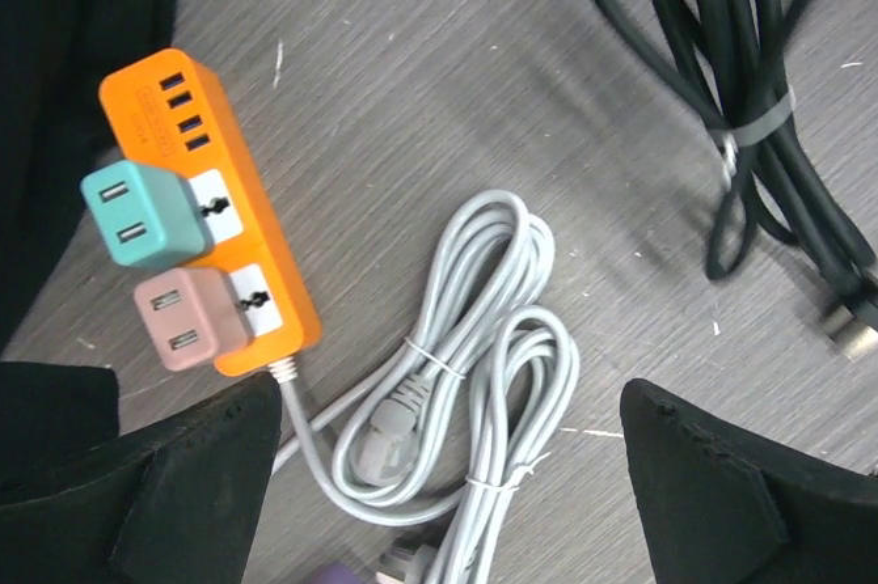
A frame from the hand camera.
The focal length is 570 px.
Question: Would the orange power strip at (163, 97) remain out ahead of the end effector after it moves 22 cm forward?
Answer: no

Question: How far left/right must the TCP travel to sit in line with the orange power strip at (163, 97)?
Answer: left: 139 mm

